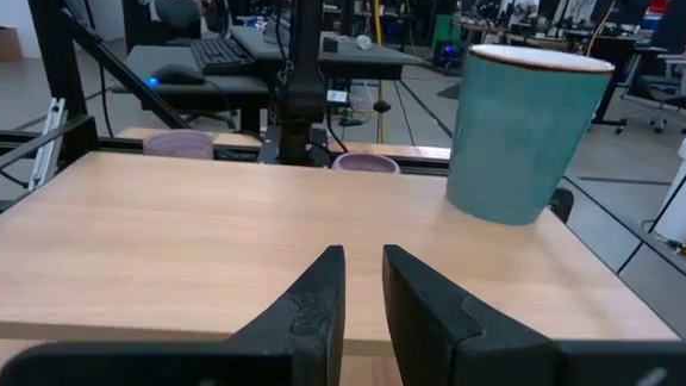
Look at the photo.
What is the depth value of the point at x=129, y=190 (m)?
0.290 m

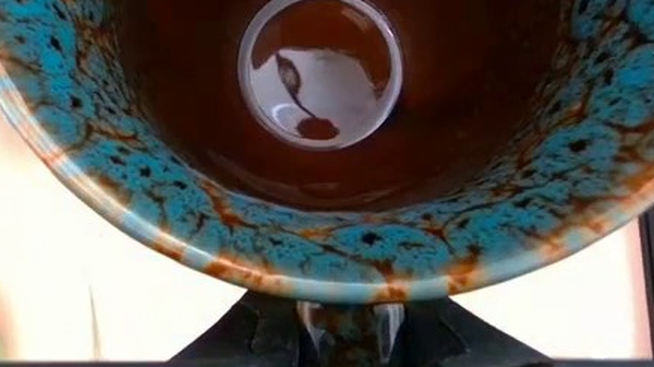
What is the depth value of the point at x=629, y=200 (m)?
0.064 m

